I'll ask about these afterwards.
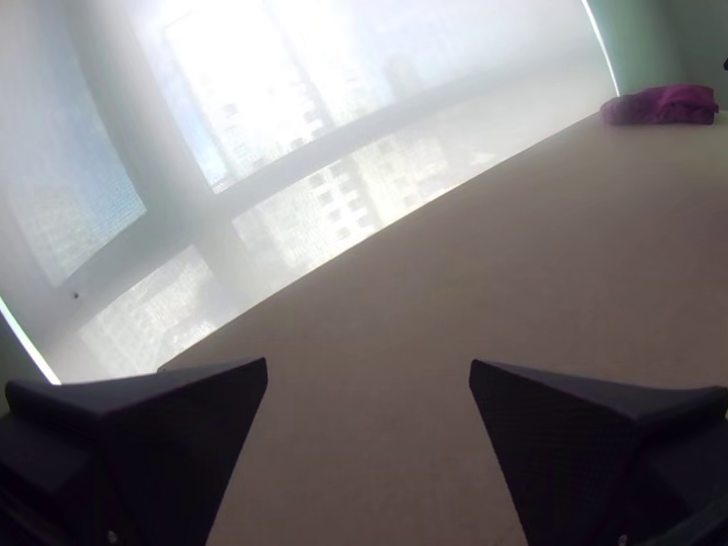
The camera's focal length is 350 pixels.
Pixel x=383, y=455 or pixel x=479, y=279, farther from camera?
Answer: Pixel x=479, y=279
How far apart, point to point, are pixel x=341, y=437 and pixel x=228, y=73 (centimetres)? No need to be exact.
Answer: Approx. 64 cm
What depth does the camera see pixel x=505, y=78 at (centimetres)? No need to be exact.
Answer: Approx. 73 cm
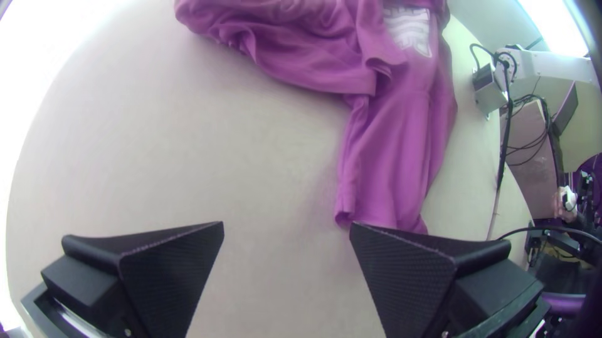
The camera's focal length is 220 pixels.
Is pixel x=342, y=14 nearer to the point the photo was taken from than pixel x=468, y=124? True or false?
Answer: True
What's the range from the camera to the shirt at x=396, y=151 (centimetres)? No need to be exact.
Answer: Approx. 19 cm
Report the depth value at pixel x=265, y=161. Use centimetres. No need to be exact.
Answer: Approx. 19 cm
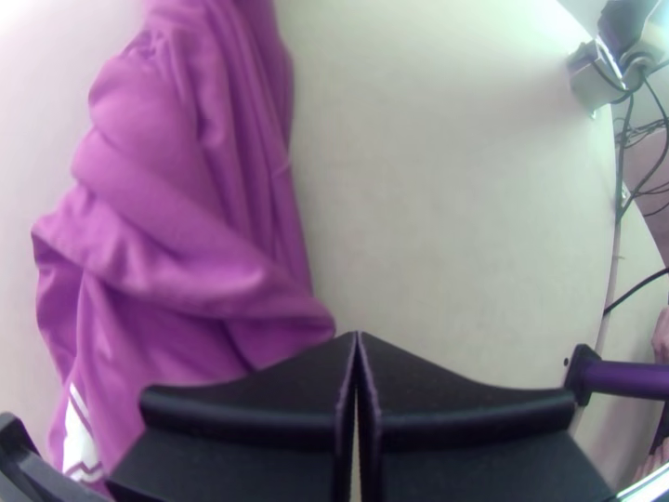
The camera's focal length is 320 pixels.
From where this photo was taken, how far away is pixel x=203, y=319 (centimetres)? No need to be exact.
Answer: Approx. 10 cm
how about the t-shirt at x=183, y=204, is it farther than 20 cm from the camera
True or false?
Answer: False
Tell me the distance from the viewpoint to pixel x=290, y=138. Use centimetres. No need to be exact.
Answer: Approx. 16 cm
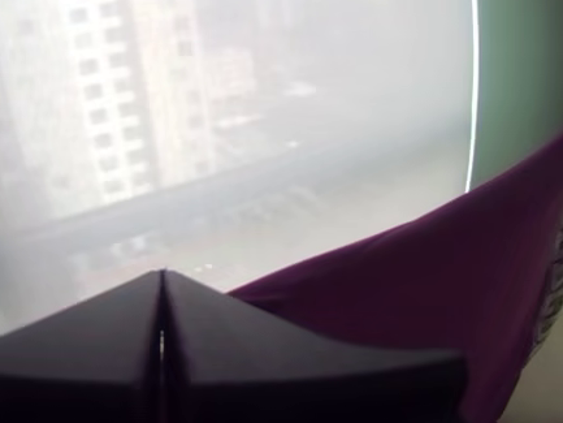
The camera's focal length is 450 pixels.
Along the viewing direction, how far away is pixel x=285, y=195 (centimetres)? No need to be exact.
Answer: Approx. 97 cm
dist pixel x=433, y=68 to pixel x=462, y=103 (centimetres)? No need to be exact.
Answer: Approx. 18 cm
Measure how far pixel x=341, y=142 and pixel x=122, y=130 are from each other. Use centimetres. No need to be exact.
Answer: Approx. 49 cm
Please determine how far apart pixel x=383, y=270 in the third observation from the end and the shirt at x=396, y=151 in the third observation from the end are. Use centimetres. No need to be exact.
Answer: Approx. 15 cm
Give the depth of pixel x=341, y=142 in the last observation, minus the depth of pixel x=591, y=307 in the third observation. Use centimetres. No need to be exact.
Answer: 79 cm
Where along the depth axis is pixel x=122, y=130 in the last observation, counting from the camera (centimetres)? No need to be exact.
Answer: Approx. 73 cm
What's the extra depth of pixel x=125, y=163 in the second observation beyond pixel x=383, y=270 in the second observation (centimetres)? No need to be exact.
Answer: Approx. 10 cm
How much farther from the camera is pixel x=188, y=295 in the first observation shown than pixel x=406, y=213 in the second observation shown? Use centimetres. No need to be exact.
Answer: 46 cm
